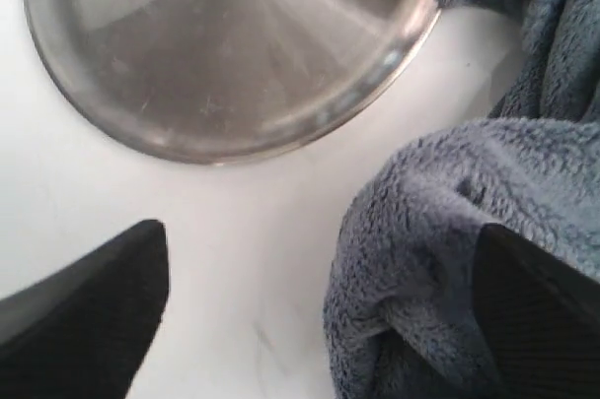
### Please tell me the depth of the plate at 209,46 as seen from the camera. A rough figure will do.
29 cm

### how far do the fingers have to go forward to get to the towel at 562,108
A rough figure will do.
9 cm

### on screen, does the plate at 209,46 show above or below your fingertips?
above

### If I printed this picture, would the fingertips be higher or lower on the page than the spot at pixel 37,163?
lower

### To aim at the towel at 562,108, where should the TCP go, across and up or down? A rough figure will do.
10 cm right; 2 cm up

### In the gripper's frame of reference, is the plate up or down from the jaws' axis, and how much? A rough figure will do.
3 cm up

